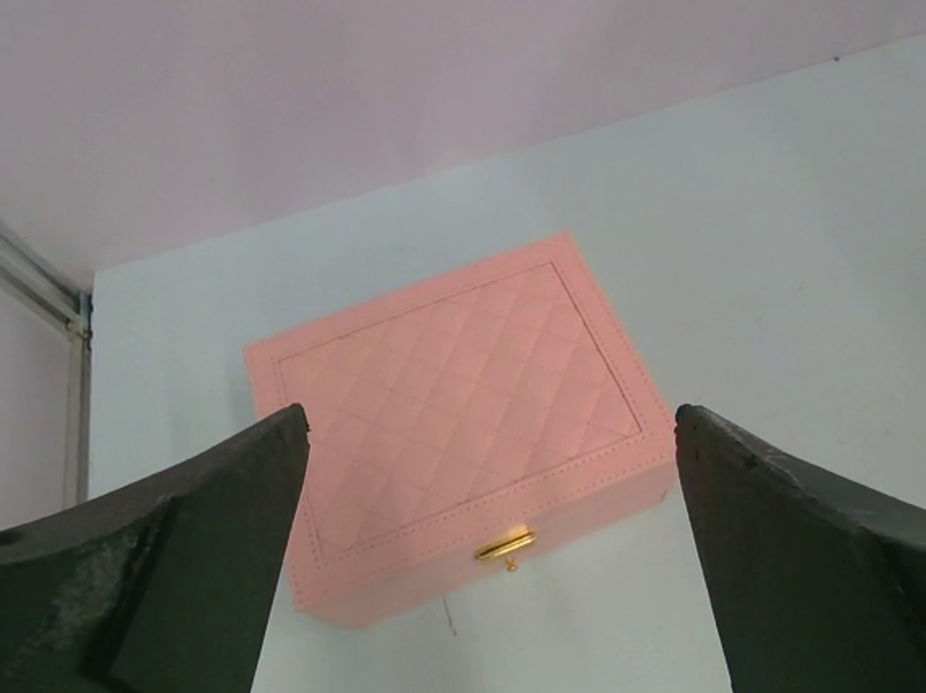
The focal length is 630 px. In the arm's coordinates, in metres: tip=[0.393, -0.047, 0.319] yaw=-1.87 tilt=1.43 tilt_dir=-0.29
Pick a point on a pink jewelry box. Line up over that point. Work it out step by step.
Pink jewelry box: pixel (492, 424)
Spot straight below the gripper: (542, 618)
Error right in the picture ≈ -0.019 m
Error up in the picture ≈ 0.089 m
Picture right, in the arm's axes = (cos(yaw), sin(yaw)) = (cos(-1.87), sin(-1.87)) = (-0.295, -0.956)
Picture up, in the arm's axes = (-sin(yaw), cos(yaw)) = (0.956, -0.295)
Move = error right × picture right + error up × picture up = -0.019 × (-0.295, -0.956) + 0.089 × (0.956, -0.295) = (0.091, -0.008) m
Goal = tip + move = (0.393, -0.047) + (0.091, -0.008) = (0.484, -0.055) m
Length of the move = √(0.091² + (-0.008)²) = 0.091 m
Lined up to begin with (within 0.02 m)? 0.091 ≥ 0.02, so no
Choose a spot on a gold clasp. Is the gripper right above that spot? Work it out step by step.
Gold clasp: pixel (519, 540)
Spot straight below the gripper: (542, 618)
Error right in the picture ≈ -0.007 m
Error up in the picture ≈ 0.029 m
Picture right, in the arm's axes = (cos(yaw), sin(yaw)) = (cos(-1.87), sin(-1.87)) = (-0.295, -0.956)
Picture up, in the arm's axes = (-sin(yaw), cos(yaw)) = (0.956, -0.295)
Move = error right × picture right + error up × picture up = -0.007 × (-0.295, -0.956) + 0.029 × (0.956, -0.295) = (0.030, -0.002) m
Goal = tip + move = (0.393, -0.047) + (0.030, -0.002) = (0.423, -0.049) m
Length of the move = √(0.030² + (-0.002)²) = 0.030 m
Lined up (within 0.02 m)? 0.030 ≥ 0.02, so no
